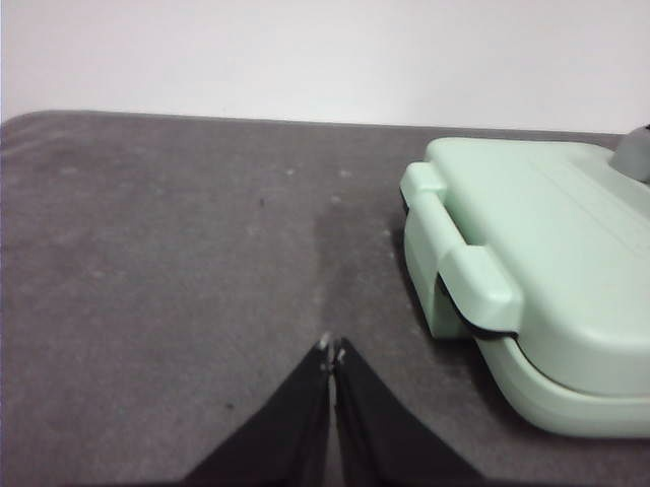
(1) how far is it the flat griddle lid @ x=548, y=244 to the spot at pixel x=254, y=380
Measure in cm.
Solution: Close to 18.2 centimetres.
(2) Which of the flat griddle lid @ x=548, y=244 and the spot at pixel x=317, y=106 is the camera farther from?
Solution: the spot at pixel x=317, y=106
(3) Depth of the spot at pixel x=160, y=232 from the viewer? Measure in cm.
Solution: That's 39.9 centimetres.
(4) depth from camera for the spot at pixel x=421, y=32
Measure in cm.
Solution: 64.9 centimetres.
(5) The spot at pixel x=254, y=380 — depth? Measure in cm.
Solution: 26.8 centimetres or so.
(6) What's the depth of the spot at pixel x=610, y=458 in this frame? Measure in cm.
Solution: It's roughly 24.0 centimetres from the lens.
(7) Please tell me the depth of the spot at pixel x=399, y=459 as seen from the camera. Measure in cm.
Solution: Around 7.0 centimetres.
(8) the depth at the spot at pixel x=7, y=260? Measure in cm.
Solution: Its depth is about 35.1 centimetres.
